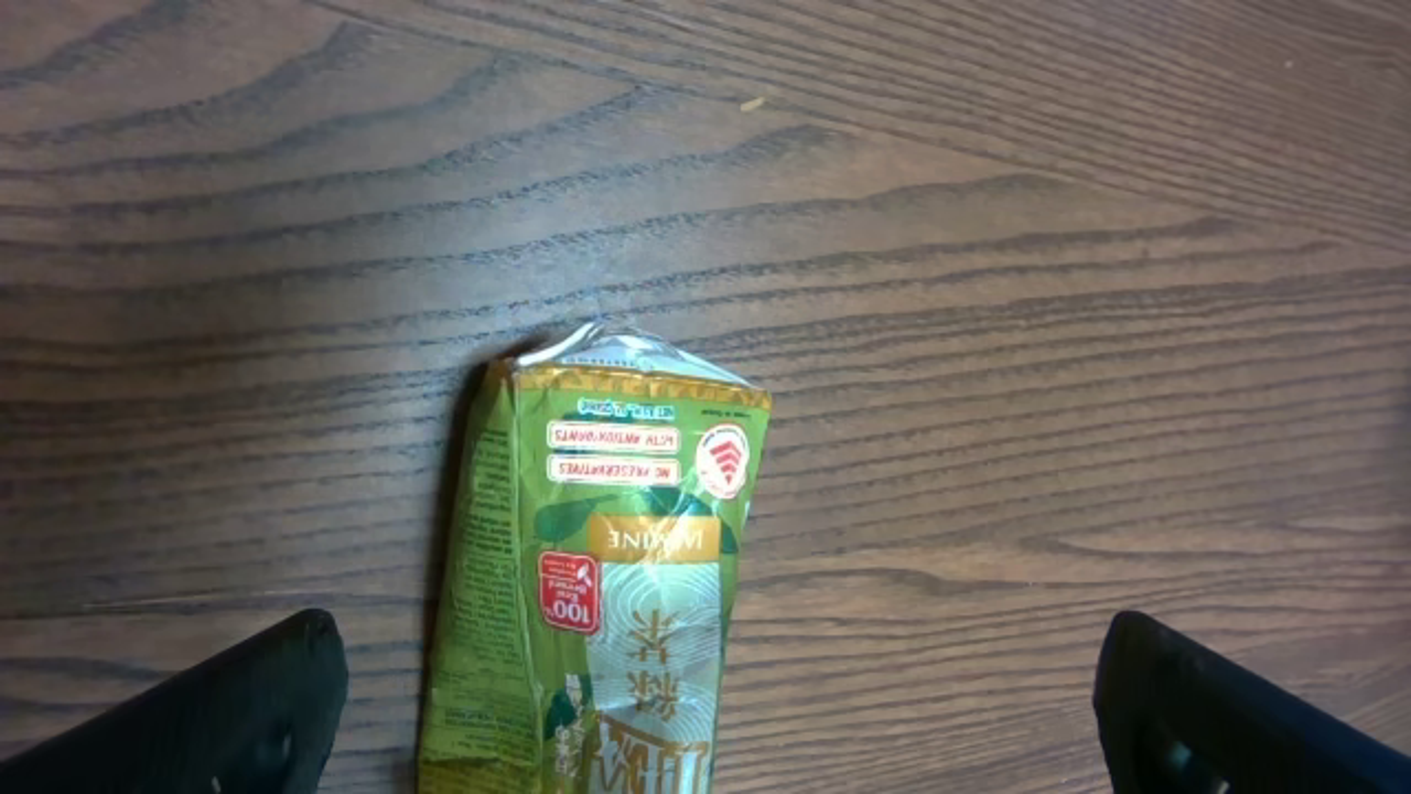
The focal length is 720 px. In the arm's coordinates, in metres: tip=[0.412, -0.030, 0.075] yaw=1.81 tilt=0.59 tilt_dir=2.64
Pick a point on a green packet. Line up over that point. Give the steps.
Green packet: pixel (614, 440)
Going straight down, the gripper lands at: (617, 579)
Error right in the image ~ 0.000 m
Error up in the image ~ 0.026 m
Image right, in the arm's axes = (cos(yaw), sin(yaw)) = (cos(1.81), sin(1.81)) = (-0.237, 0.972)
Image up, in the arm's axes = (-sin(yaw), cos(yaw)) = (-0.972, -0.237)
Move = error right * image right + error up * image up = 0.000 * (-0.237, 0.972) + 0.026 * (-0.972, -0.237) = (-0.025, -0.006) m
New position = tip + move = (0.412, -0.030) + (-0.025, -0.006) = (0.387, -0.036) m
Length of the move = sqrt((-0.025)**2 + (-0.006)**2) = 0.026 m
Lined up already (within 0.02 m)? 0.026 >= 0.02, so no
